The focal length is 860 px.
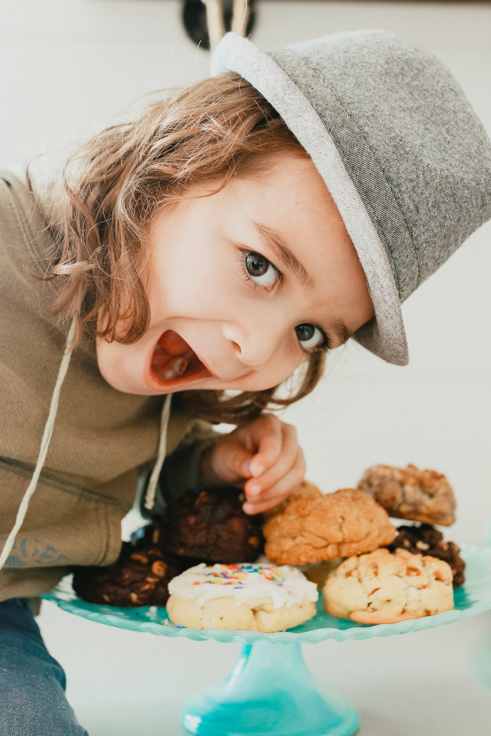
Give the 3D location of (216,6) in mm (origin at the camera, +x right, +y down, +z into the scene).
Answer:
(-34, -416, 999)

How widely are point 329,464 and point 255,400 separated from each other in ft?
1.26

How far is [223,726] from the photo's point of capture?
28.9 inches

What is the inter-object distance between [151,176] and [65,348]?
18 centimetres

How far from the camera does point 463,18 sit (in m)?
1.27

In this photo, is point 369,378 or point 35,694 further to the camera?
point 369,378

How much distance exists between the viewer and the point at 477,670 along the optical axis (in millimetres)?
936

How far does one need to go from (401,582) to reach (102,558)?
0.91ft

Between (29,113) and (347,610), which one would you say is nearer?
(347,610)

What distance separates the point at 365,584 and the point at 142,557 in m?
0.20

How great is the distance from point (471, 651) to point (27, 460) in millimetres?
562

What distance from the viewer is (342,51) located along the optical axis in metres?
0.69

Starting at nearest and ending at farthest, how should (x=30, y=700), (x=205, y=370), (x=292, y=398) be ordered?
(x=30, y=700) < (x=205, y=370) < (x=292, y=398)

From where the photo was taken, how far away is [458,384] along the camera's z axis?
50.9 inches

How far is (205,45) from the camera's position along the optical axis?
1228 millimetres

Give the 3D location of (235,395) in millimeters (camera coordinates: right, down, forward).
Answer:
(-11, 30, 950)

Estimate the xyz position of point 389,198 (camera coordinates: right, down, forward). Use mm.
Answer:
(104, -123, 631)

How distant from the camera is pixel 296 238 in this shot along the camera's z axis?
2.16ft

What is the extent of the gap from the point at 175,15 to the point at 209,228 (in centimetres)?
68

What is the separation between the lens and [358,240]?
2.10ft

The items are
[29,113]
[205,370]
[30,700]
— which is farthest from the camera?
[29,113]

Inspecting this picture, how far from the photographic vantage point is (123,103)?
1.24 meters

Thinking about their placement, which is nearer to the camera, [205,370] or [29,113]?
[205,370]
